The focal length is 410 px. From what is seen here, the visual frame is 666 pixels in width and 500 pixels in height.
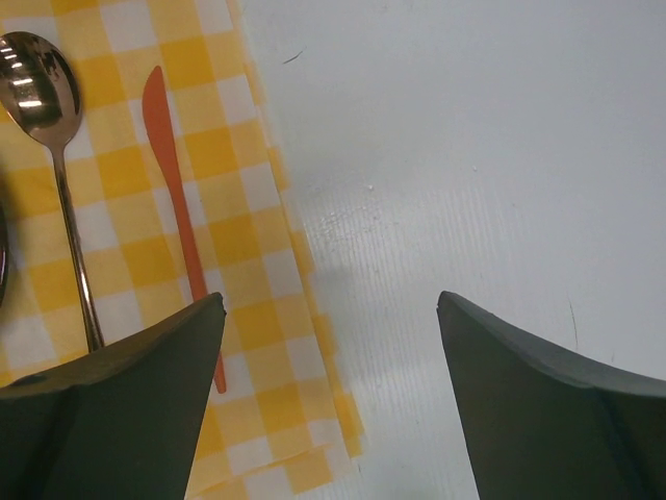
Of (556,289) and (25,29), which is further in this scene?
(556,289)

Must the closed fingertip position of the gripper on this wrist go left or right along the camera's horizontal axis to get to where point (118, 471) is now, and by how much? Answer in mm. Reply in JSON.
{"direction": "left", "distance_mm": 41}

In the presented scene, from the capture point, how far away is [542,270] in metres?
0.27

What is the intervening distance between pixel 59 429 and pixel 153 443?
3.5cm

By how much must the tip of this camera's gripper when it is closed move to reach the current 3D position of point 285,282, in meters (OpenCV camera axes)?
(-0.027, -0.002, 0.089)

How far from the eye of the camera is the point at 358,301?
248 millimetres

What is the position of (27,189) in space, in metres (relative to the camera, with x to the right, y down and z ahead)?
(-0.165, -0.036, 0.216)

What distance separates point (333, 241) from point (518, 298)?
5.01 inches

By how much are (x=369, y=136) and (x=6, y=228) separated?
20.7 cm

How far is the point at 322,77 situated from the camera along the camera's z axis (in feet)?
0.79

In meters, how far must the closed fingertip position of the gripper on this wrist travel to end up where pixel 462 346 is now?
0.05

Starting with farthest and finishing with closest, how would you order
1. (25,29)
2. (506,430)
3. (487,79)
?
(487,79) → (25,29) → (506,430)

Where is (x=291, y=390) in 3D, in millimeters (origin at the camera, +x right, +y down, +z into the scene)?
(-25, 80, 240)

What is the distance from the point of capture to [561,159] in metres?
0.27

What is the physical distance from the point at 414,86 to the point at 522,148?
0.266 ft

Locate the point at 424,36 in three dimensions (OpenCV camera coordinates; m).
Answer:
(0.056, -0.135, 0.250)

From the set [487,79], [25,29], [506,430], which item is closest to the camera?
[506,430]

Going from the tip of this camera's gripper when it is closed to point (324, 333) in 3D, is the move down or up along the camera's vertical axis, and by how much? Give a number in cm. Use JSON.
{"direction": "down", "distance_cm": 2.9}

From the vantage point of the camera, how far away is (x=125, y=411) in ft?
0.26

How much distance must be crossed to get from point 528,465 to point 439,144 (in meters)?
0.20

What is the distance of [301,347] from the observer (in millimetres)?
241

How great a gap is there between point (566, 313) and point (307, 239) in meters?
0.18

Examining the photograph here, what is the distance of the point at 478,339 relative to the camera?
11.2 cm

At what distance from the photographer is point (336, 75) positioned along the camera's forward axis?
0.794 ft

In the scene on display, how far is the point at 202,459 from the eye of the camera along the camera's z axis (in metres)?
0.23

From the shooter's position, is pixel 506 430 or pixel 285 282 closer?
pixel 506 430

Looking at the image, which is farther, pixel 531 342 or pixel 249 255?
pixel 249 255
